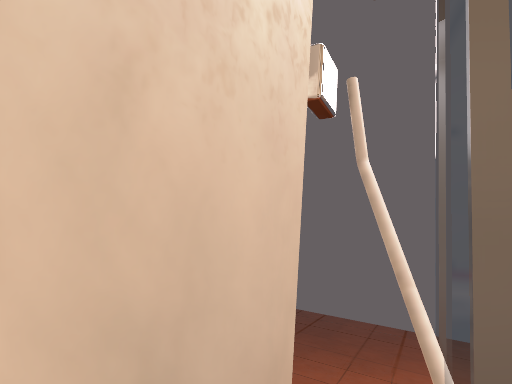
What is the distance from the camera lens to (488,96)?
28.3 cm

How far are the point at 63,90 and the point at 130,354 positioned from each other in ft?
0.680

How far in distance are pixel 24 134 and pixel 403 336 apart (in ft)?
12.230

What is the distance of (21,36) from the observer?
0.188 metres

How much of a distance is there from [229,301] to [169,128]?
0.217 m

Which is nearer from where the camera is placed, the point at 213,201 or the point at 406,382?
the point at 213,201

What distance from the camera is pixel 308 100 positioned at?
26.90 inches

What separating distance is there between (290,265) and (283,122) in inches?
9.63

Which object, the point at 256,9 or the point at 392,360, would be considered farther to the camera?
the point at 392,360

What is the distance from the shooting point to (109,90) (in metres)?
0.240

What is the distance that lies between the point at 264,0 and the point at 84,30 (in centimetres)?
32.0

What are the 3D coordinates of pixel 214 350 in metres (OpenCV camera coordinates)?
(-0.047, 0.179, 0.356)

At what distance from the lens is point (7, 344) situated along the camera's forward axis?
18.2cm

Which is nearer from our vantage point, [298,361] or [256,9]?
[256,9]

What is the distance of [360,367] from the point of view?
232.7cm

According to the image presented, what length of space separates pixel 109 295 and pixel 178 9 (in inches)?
10.48

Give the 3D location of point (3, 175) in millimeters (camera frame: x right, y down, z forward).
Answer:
(-145, -9, 180)

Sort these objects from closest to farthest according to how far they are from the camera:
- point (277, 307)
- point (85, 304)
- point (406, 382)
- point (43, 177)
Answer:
1. point (43, 177)
2. point (85, 304)
3. point (277, 307)
4. point (406, 382)

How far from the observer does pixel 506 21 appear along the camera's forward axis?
285 millimetres

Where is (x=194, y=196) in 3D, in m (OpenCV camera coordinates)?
(-0.064, 0.005, 0.325)

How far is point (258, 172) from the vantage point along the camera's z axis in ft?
1.461

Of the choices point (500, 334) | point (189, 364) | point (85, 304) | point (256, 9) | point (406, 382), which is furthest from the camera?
point (406, 382)

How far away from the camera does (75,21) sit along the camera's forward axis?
21.7cm
